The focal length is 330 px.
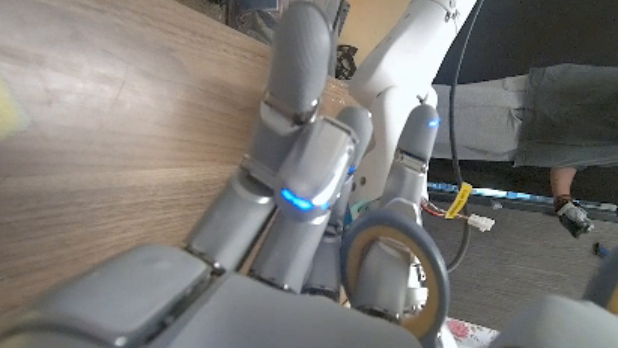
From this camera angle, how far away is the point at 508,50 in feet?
5.713

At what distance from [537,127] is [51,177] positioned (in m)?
1.487

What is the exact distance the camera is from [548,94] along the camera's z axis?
122.3 cm

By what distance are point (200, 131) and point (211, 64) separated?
5.1cm

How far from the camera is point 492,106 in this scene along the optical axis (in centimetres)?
131.4

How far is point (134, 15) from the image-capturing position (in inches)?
9.36

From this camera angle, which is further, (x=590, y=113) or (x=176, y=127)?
(x=590, y=113)

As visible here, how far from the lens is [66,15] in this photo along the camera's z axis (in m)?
0.206

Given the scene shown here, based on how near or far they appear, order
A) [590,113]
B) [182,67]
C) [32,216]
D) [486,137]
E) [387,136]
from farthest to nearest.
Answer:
[486,137], [590,113], [387,136], [182,67], [32,216]

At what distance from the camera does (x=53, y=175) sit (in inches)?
7.96

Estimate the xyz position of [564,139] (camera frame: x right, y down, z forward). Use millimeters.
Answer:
(991, -126, 1192)

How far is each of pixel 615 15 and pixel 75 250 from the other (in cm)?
224.0

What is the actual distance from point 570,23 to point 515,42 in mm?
262

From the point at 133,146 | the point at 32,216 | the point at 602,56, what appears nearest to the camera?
the point at 32,216

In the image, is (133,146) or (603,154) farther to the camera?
(603,154)

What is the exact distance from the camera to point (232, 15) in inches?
57.32

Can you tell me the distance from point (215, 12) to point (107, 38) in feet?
4.361

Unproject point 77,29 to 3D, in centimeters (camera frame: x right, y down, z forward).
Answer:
(-12.3, -7.0, 21.0)

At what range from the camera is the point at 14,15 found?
0.615ft

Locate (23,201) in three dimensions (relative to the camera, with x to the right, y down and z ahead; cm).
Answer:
(-14.2, 1.4, 19.1)

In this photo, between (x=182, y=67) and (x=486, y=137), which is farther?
(x=486, y=137)

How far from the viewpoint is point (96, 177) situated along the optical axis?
22.2 centimetres

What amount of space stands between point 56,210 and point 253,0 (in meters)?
1.374
